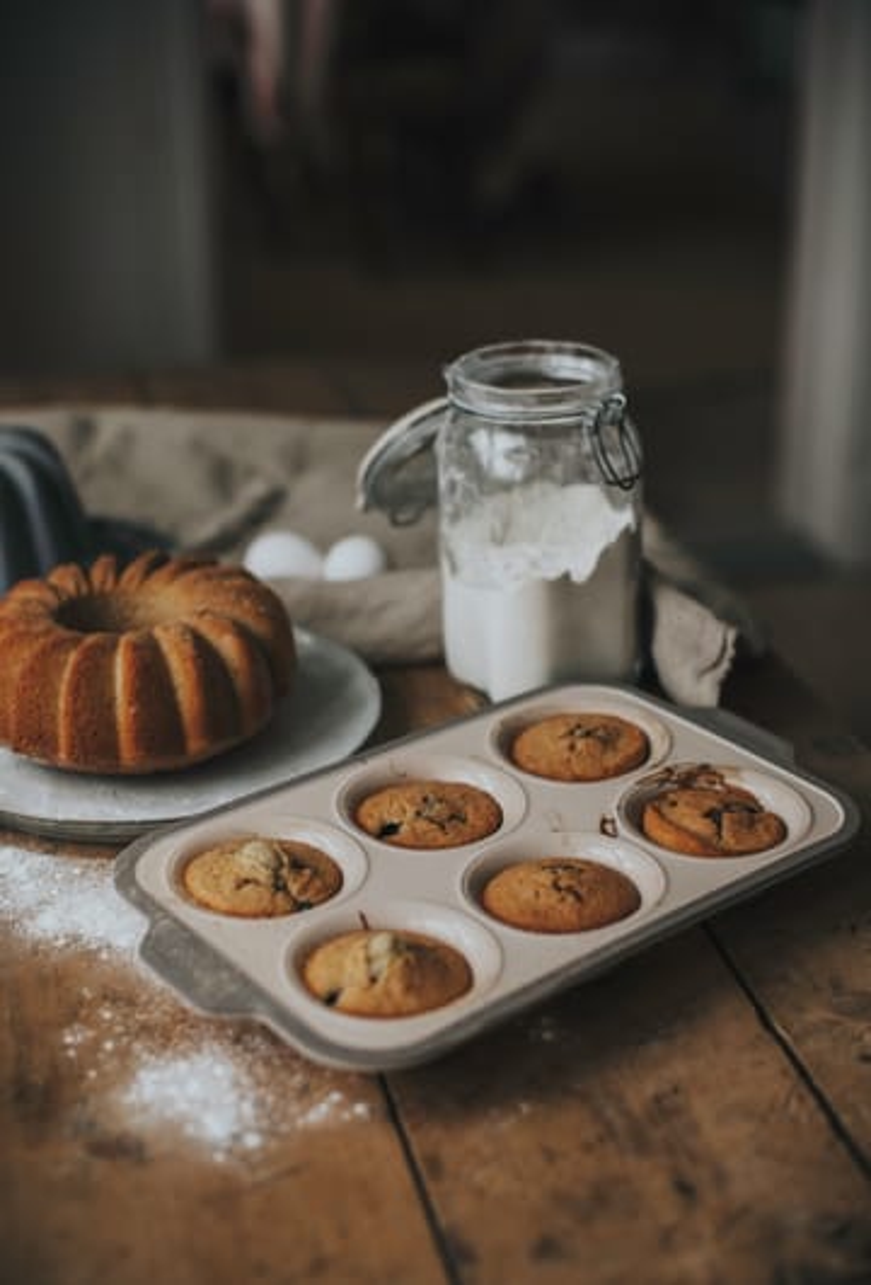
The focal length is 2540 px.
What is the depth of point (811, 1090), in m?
1.033
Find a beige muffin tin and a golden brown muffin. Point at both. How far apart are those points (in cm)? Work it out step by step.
Beige muffin tin: at (458, 874), depth ≈ 110.6 cm
Golden brown muffin: at (385, 974), depth ≈ 103.8 cm
Offset across the image ≈ 4.6 cm
Depth offset = 110.6 - 103.8 = 6.8 cm
Total distance = sqrt(offset across the image^2 + depth offset^2) = sqrt(4.6^2 + 6.8^2) = 8.2 cm
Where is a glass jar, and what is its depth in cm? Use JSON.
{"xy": [528, 514], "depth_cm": 130.3}
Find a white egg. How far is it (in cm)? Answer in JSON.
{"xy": [284, 555], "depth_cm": 143.9}
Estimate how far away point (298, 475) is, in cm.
160.0
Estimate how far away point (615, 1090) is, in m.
1.035
